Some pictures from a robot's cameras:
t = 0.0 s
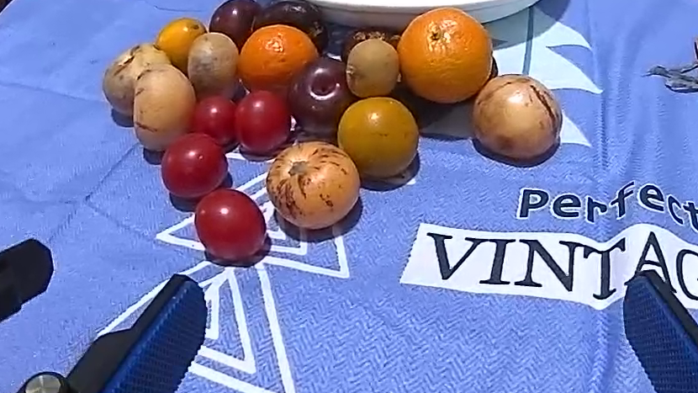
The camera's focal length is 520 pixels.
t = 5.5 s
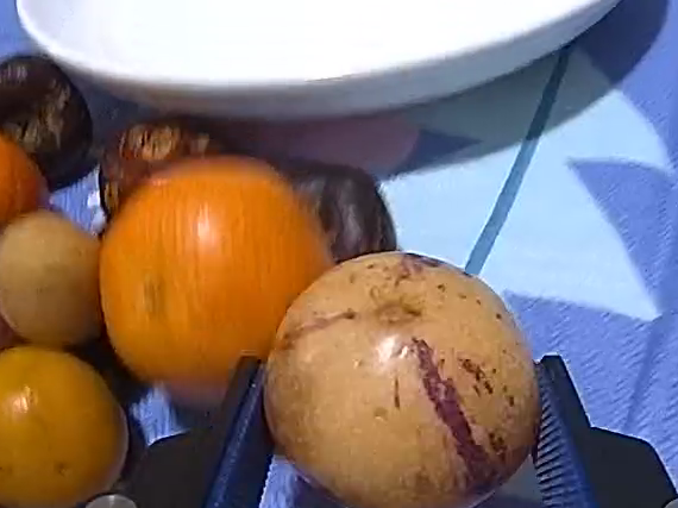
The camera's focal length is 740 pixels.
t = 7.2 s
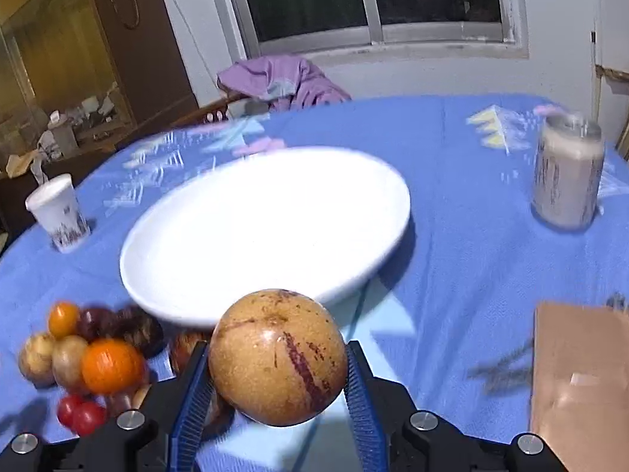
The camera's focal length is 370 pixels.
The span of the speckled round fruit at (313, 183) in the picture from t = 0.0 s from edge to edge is four centimetres.
